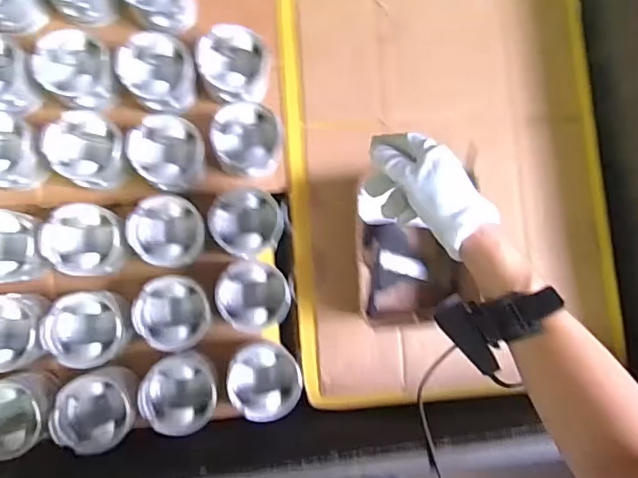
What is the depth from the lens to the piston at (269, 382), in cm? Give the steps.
Opposite edges: (264, 341), (264, 424)
True size parallel to the image plane ≈ 11.1 cm
Apparent size = 424 - 341 = 83 px
Focal length ≈ 530 px
Distance = focal length · true size / apparent size = 530 · 11.1 / 83 = 70.9 cm
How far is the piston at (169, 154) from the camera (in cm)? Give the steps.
Opposite edges: (126, 154), (205, 154)
True size parallel to the image plane ≈ 10.8 cm
Apparent size = 205 - 126 = 79 px
Distance = focal length · true size / apparent size = 530 · 10.8 / 79 = 72.5 cm
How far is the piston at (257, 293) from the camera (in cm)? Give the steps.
Opposite edges: (214, 297), (291, 297)
True size parallel to the image plane ≈ 10.5 cm
Apparent size = 291 - 214 = 77 px
Distance = focal length · true size / apparent size = 530 · 10.5 / 77 = 72.3 cm
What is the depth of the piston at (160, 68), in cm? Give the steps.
Opposite edges: (115, 73), (195, 73)
True size parallel to the image plane ≈ 10.9 cm
Apparent size = 195 - 115 = 80 px
Distance = focal length · true size / apparent size = 530 · 10.9 / 80 = 72.2 cm
